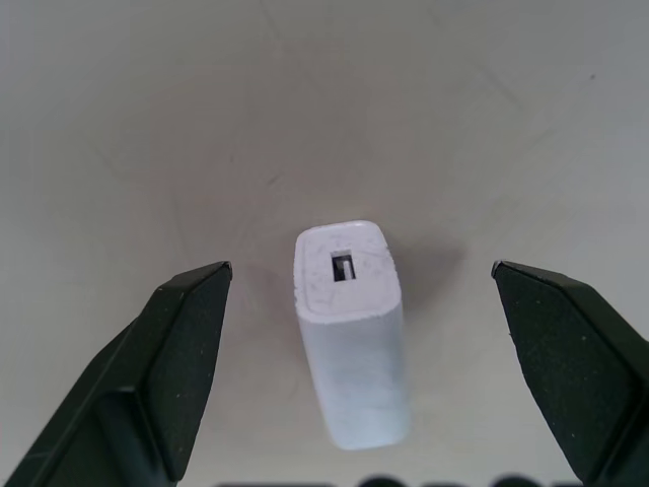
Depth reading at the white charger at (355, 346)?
3.4 inches.
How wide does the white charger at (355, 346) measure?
0.9 inches.
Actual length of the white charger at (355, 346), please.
2.3 inches.
